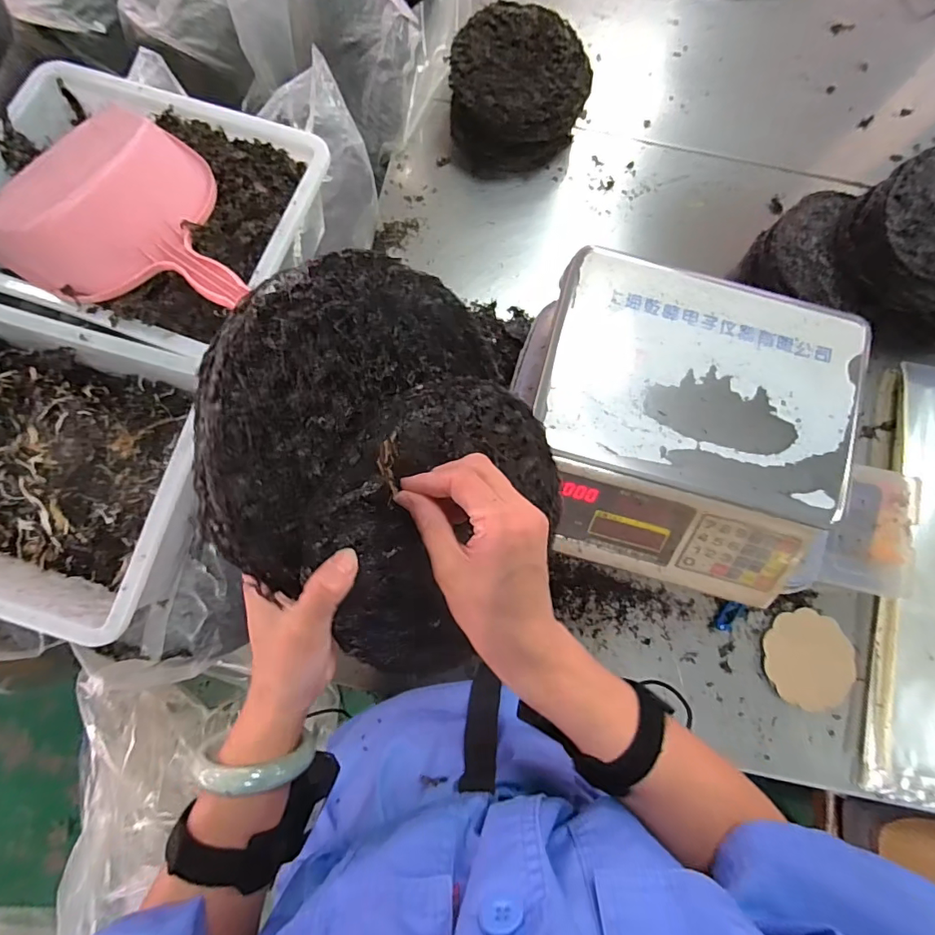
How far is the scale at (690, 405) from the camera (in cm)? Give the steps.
Opposite edges: (513, 380), (849, 475)
Physical span ≈ 38.2 cm
Span in pixels = sqrt((849 - 513)^2 + (475 - 380)^2) = 349 px
Focal length ≈ 490 px
Depth = focal length * physical span / span in pixels = 490 * 38.2 / 349 = 53.6 cm
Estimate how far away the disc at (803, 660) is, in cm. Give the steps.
Opposite edges: (808, 608), (809, 712)
Physical span ≈ 15.6 cm
Span in pixels = sqrt((809 - 808)^2 + (712 - 608)^2) = 104 px
Depth = focal length * physical span / span in pixels = 490 * 15.6 / 104 = 73.5 cm
